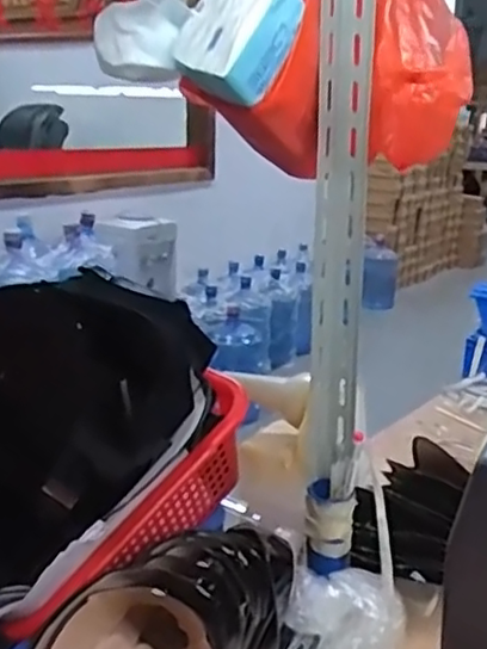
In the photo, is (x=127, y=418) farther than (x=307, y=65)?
Yes

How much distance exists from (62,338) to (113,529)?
18.2cm

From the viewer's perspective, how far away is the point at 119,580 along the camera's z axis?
0.63m

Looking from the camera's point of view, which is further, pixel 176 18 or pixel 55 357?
pixel 55 357

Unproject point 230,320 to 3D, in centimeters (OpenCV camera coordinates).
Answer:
(-4.8, -1.7, 286.2)

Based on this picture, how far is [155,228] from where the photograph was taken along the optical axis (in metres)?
2.90

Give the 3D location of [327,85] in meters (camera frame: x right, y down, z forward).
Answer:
(0.070, -0.200, 0.618)

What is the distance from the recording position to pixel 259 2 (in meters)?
0.54

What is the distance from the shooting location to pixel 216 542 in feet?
2.25

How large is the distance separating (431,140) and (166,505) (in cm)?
40.2

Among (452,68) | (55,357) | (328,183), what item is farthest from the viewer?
(55,357)

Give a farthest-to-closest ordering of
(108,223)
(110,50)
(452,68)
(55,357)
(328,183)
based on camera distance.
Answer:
(108,223), (55,357), (328,183), (110,50), (452,68)

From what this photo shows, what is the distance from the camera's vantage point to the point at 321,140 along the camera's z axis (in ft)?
2.05

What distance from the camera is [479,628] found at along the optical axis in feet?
0.51

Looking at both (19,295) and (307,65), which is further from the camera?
(19,295)

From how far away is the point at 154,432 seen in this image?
68.8cm

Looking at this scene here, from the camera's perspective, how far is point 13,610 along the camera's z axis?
1.994ft

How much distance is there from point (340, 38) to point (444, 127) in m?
0.13

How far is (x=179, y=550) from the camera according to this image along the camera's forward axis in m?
0.68

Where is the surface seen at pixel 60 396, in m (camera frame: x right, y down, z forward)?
(-0.173, 0.068, 0.710)

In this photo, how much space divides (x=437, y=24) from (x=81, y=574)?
1.748 feet

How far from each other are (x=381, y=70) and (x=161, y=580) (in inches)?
17.81

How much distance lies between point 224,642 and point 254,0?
0.50 meters
